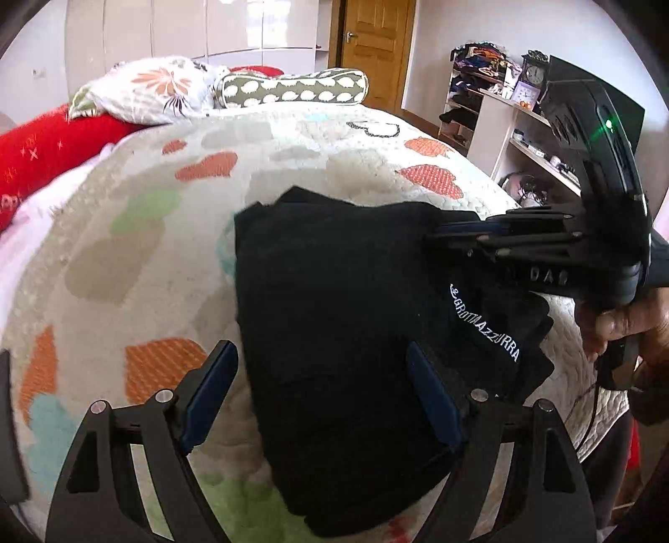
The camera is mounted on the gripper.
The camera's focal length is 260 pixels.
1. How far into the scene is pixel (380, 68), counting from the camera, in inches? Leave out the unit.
84
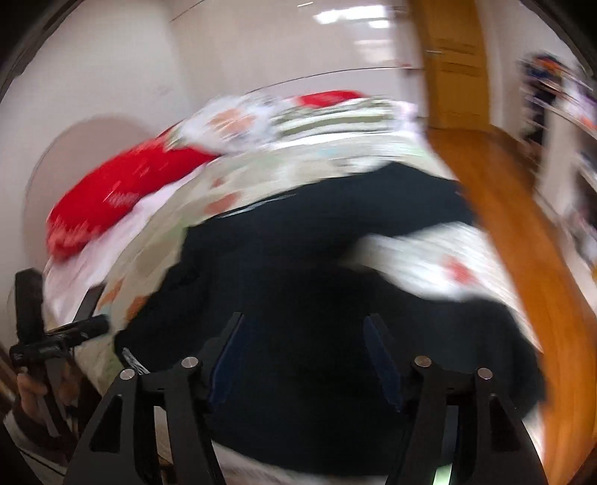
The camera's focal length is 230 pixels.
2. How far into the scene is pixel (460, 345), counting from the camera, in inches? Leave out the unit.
7
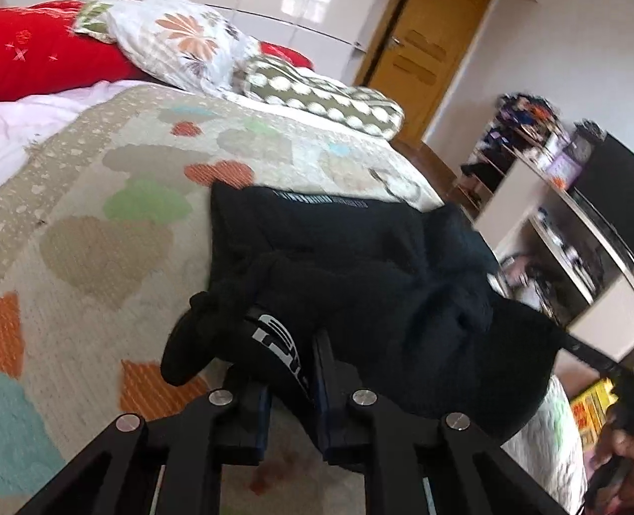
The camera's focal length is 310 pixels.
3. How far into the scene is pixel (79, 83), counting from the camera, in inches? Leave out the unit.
17
